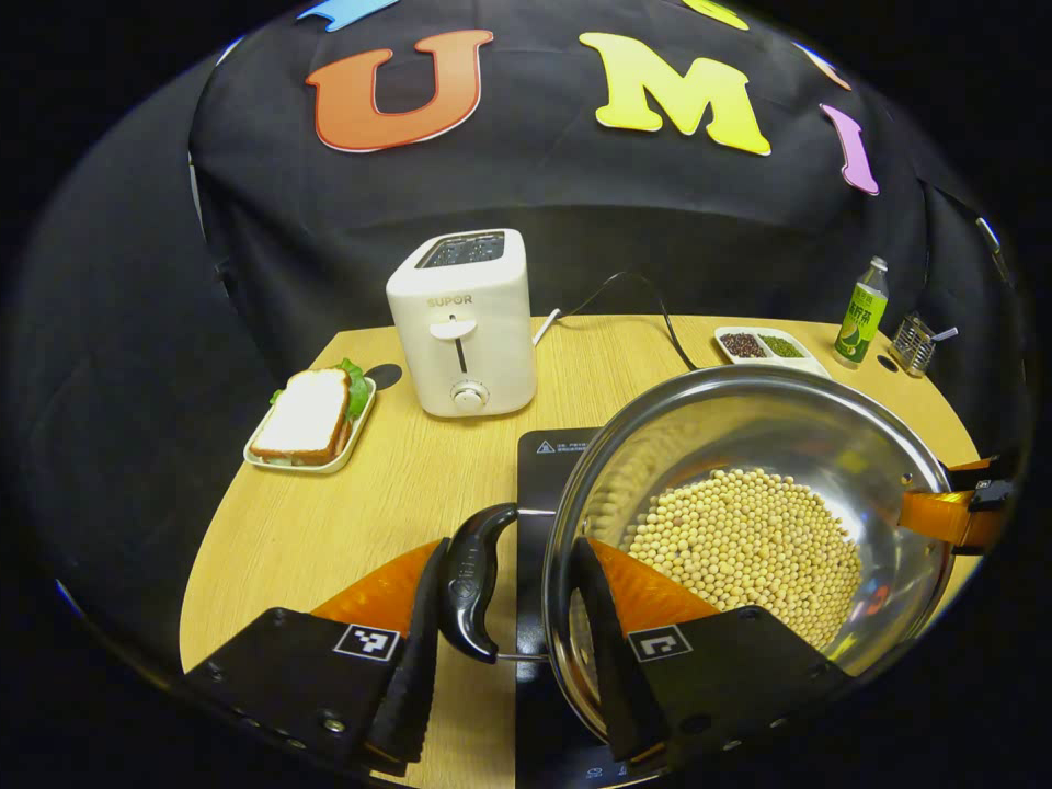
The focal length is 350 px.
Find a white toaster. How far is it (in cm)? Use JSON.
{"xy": [456, 288], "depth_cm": 24.1}
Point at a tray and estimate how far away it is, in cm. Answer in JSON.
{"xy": [251, 458], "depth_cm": 26.0}
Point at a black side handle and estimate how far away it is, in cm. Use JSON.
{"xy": [470, 557], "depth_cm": 12.0}
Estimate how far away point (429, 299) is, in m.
0.244
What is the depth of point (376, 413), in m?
0.342
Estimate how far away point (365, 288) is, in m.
0.487
